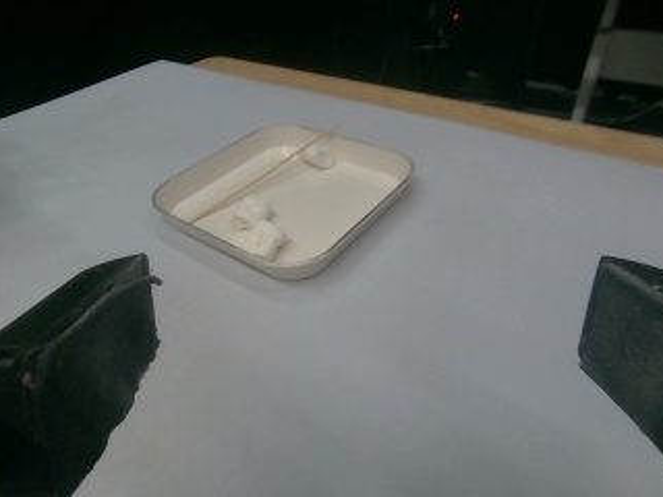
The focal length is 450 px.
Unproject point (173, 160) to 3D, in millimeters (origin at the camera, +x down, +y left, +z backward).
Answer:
(-78, 141, -397)

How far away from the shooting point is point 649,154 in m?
0.395

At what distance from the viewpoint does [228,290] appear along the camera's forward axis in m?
0.265

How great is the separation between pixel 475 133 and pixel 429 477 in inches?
12.07

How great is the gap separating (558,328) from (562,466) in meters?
0.073

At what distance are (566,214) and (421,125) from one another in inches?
6.51

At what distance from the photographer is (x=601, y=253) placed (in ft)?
0.887

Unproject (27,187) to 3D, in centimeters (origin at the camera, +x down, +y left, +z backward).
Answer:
(-5.2, 25.9, -37.5)

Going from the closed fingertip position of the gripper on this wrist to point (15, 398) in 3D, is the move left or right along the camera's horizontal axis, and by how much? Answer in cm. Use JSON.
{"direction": "left", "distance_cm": 4.6}

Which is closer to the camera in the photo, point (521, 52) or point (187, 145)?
point (187, 145)

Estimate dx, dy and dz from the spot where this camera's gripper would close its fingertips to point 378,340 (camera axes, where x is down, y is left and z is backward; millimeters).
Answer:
(41, -18, -118)

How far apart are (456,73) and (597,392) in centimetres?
198.7

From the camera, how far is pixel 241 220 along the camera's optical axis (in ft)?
0.998

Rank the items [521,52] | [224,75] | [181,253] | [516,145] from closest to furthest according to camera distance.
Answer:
[181,253] → [516,145] → [224,75] → [521,52]

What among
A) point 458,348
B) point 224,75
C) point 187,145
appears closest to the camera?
point 458,348

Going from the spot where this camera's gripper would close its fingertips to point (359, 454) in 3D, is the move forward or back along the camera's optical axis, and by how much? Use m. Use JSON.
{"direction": "forward", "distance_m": 0.073}

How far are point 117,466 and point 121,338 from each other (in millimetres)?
147

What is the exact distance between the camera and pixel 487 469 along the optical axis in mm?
178

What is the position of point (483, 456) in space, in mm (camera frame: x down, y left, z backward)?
(84, -61, -182)

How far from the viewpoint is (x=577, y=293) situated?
0.248 meters

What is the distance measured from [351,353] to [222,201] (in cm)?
16.9

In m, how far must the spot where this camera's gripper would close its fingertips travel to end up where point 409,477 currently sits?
0.109

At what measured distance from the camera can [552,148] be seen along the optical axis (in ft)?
1.219

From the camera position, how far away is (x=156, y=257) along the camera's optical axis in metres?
0.293

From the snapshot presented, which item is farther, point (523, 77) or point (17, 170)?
point (523, 77)

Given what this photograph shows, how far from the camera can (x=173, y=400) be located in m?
0.210

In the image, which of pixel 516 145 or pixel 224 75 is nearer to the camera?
pixel 516 145
